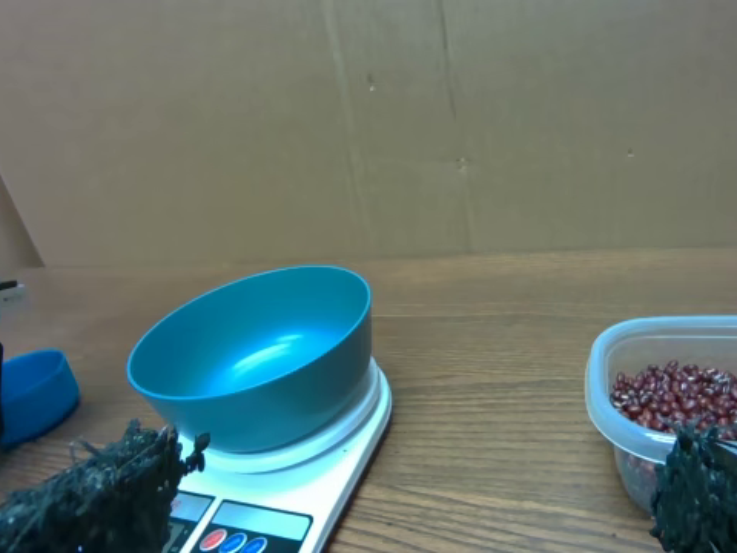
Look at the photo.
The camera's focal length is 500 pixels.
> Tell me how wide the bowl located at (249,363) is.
My estimate is 13.8 cm.
